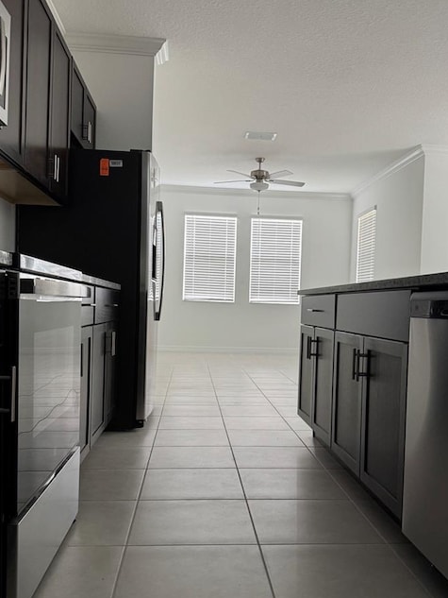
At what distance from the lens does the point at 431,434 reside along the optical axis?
1.53m

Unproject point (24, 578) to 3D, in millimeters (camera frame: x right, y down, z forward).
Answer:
(-494, 691, 1344)

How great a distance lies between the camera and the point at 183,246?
8986 mm

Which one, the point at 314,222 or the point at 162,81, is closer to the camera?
the point at 162,81

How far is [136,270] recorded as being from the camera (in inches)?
138

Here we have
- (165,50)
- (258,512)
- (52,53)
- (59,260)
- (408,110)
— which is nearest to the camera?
(258,512)

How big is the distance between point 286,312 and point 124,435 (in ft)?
19.8

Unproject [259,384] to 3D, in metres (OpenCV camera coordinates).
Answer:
(0.38, 0.90, 5.64)

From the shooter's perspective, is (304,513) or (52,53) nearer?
(304,513)

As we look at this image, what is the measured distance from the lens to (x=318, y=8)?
345 cm

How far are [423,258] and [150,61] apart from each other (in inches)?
152

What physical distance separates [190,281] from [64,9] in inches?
224

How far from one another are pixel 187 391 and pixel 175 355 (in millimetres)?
3446

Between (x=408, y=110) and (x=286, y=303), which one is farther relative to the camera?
(x=286, y=303)

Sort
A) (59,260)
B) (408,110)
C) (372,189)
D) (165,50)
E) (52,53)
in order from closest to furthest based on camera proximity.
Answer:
(52,53), (59,260), (165,50), (408,110), (372,189)

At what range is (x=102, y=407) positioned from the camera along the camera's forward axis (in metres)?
2.98

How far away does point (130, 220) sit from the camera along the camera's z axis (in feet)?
11.4

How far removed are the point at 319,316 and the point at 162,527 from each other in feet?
5.01

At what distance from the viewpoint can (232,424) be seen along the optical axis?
3.68 meters

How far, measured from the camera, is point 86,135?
3.67 metres

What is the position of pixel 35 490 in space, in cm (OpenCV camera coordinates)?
(-51, 51, 146)

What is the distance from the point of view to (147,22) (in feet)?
12.2

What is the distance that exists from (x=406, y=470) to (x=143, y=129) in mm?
3190
